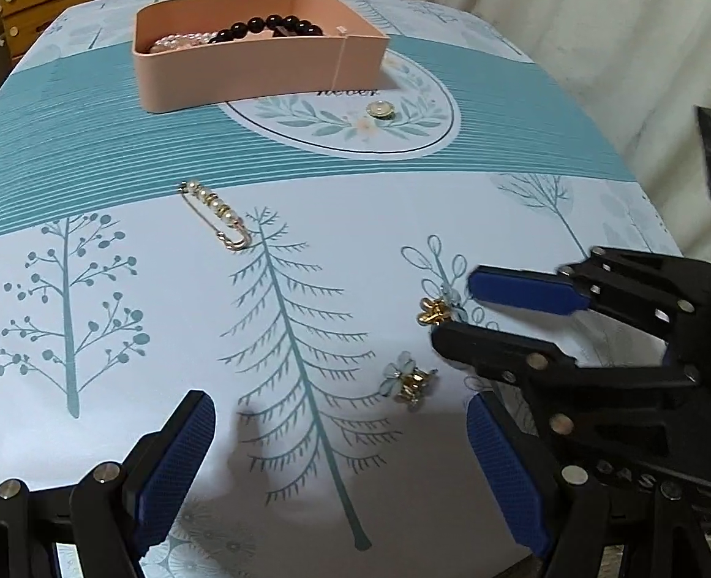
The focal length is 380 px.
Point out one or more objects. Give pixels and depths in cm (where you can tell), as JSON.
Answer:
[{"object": "black bead bracelet", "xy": [274, 24]}, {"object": "gold pearl-set brooch pin", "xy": [215, 216], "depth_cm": 17.8}, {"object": "pink tray", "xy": [252, 78], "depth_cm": 22.0}, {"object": "small round gold-rimmed stud", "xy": [379, 110], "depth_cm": 25.1}]

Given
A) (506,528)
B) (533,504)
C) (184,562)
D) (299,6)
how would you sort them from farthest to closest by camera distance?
(299,6) → (506,528) → (184,562) → (533,504)

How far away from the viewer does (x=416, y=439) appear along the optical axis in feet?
0.486

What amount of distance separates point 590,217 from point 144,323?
0.322 metres

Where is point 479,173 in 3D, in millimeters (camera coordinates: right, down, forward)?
(89, -82, 250)

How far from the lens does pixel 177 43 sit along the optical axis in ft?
0.762

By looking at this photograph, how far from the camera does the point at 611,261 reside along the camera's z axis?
0.495ft

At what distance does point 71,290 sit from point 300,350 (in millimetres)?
114

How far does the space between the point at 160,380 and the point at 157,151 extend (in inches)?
5.44

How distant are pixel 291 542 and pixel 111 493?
80mm

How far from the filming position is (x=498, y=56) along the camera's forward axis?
1.353 ft

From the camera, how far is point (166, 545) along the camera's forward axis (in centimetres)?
10.3

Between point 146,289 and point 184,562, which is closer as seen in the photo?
point 184,562

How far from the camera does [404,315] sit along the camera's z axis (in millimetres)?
176

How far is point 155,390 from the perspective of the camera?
13.2 cm

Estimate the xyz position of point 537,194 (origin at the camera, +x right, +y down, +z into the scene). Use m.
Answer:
(0.139, -0.072, 0.257)

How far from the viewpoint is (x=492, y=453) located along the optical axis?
94 millimetres

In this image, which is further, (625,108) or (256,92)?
(625,108)
